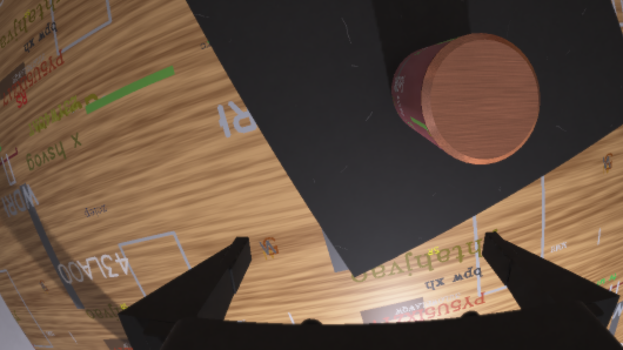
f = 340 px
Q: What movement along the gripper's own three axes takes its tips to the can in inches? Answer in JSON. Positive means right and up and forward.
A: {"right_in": 2.2, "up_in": 2.3, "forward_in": 2.2}
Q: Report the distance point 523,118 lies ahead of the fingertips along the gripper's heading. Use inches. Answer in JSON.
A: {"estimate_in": 2.2}
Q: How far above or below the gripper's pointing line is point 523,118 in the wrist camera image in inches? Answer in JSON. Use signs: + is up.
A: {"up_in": 1.9}
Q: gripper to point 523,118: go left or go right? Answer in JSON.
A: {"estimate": "right"}
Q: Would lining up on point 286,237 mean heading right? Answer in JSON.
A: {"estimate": false}
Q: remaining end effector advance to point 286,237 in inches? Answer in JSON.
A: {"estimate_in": 6.6}
